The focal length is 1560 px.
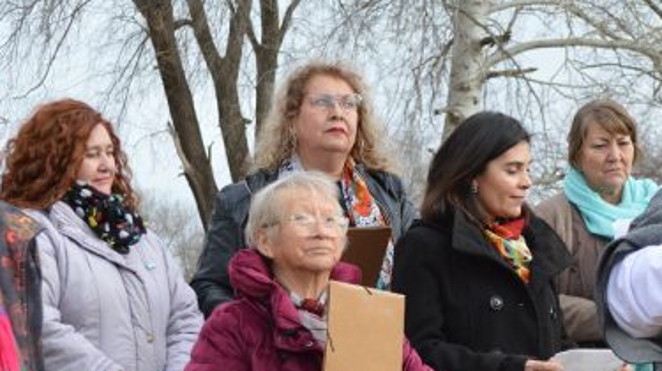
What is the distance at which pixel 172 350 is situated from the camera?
4951mm

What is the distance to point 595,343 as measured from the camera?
5.36m

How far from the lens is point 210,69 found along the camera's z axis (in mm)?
17656

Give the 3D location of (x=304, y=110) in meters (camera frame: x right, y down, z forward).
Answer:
(-0.09, -0.24, 5.12)

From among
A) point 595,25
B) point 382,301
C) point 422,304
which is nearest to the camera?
point 382,301

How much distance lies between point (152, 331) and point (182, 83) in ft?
44.8

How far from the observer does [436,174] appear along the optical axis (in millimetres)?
4953

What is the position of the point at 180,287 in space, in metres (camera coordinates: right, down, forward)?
(-0.49, 0.33, 5.10)

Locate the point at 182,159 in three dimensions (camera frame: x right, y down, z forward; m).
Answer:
(-1.74, -0.30, 18.64)

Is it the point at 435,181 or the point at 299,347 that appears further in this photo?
the point at 435,181

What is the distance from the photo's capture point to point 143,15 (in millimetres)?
16222

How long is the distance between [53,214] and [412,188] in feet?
31.5

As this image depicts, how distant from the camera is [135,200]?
17.0ft

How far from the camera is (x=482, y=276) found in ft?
15.7

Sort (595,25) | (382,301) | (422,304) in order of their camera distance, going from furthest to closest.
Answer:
(595,25) → (422,304) → (382,301)

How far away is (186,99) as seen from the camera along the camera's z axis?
18881mm

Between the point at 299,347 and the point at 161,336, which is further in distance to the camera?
the point at 161,336

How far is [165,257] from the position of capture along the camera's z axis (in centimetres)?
514

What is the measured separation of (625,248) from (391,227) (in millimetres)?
1727

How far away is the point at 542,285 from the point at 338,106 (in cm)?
89

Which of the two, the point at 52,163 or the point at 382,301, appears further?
the point at 52,163

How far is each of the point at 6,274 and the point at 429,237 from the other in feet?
4.18

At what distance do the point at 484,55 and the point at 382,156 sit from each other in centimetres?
681
